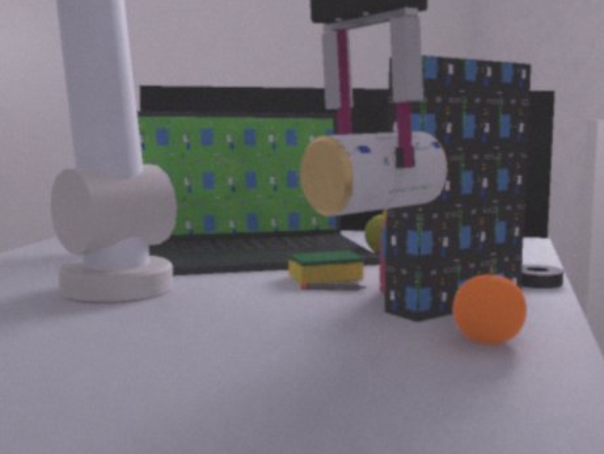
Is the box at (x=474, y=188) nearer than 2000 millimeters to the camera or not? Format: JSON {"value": true}
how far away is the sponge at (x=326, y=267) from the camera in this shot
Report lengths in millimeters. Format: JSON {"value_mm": 1047}
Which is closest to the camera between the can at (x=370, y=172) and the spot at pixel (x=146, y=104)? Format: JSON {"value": "can at (x=370, y=172)"}
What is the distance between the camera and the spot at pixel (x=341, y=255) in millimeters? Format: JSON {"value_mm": 1082}
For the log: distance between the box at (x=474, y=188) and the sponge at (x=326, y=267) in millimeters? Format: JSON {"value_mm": 252}
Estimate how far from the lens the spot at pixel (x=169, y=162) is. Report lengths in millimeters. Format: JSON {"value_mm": 1318}
